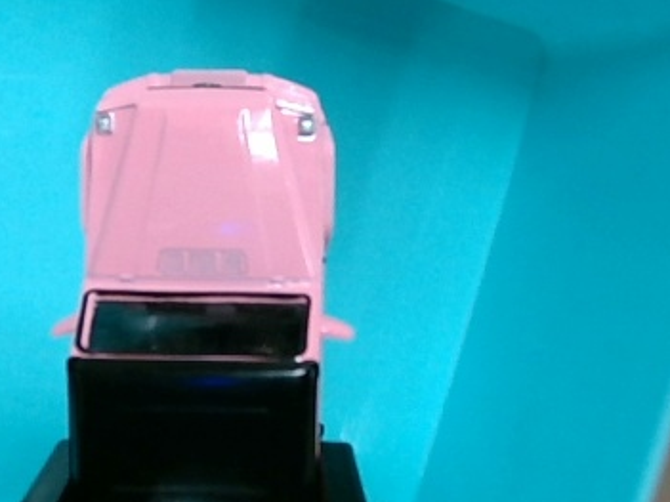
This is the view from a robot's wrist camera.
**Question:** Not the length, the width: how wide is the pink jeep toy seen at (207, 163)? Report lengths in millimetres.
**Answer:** Approx. 52mm.

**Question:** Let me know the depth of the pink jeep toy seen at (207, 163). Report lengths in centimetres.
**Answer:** Approx. 15.0cm.

